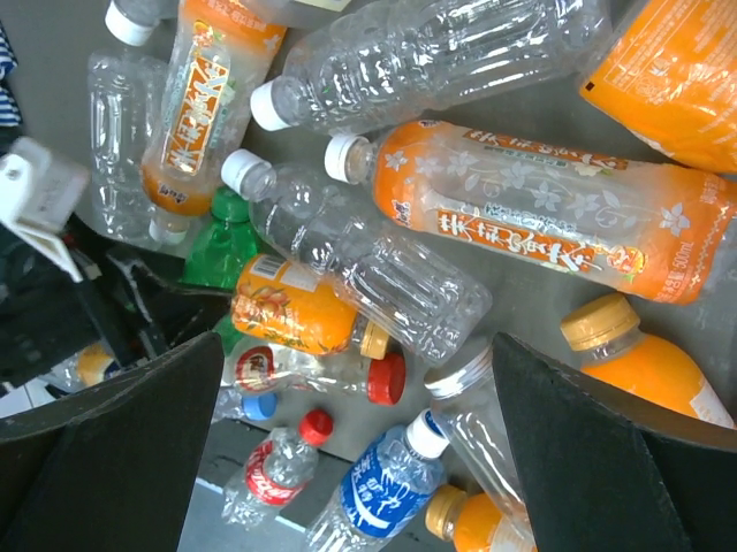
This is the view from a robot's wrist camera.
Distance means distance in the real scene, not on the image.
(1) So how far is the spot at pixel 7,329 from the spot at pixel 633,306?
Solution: 368 millimeters
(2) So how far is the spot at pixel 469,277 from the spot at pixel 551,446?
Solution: 189 millimeters
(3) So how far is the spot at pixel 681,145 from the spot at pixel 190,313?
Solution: 309 millimeters
